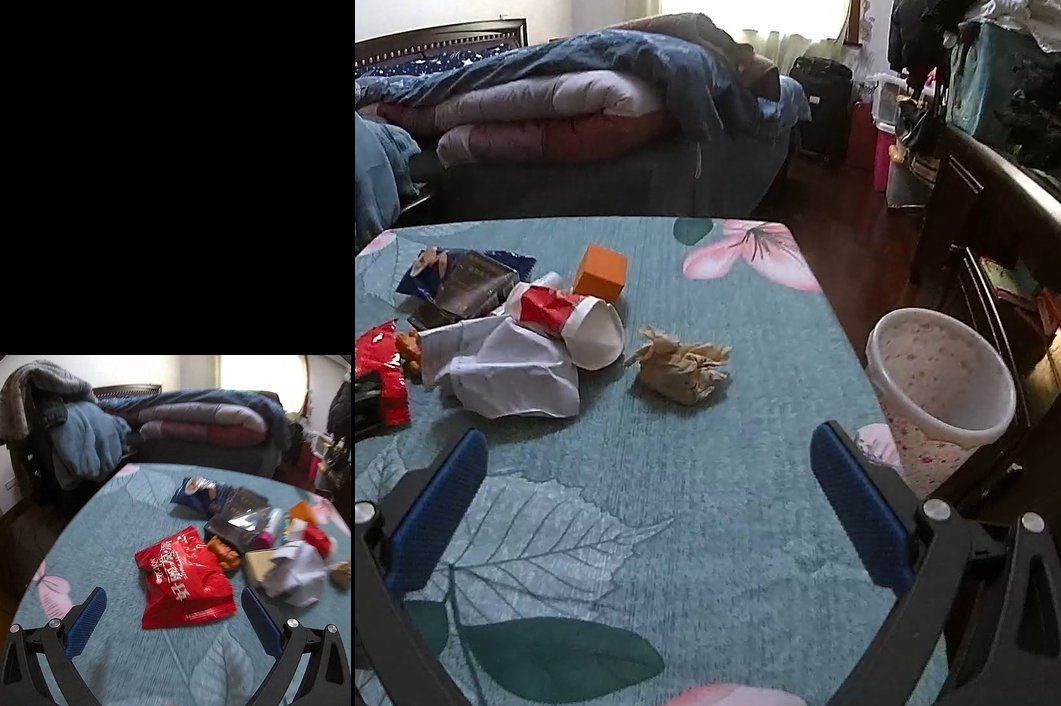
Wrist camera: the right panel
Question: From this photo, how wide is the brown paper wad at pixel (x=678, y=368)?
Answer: 0.040 m.

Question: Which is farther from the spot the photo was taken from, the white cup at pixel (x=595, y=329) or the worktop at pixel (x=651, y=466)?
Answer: The white cup.

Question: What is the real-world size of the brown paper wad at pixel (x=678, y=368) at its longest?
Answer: 0.064 m.

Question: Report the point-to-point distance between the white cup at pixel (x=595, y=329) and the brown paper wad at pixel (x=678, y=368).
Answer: 0.059 m.

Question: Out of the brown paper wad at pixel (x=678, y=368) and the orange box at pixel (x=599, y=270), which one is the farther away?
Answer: The orange box.

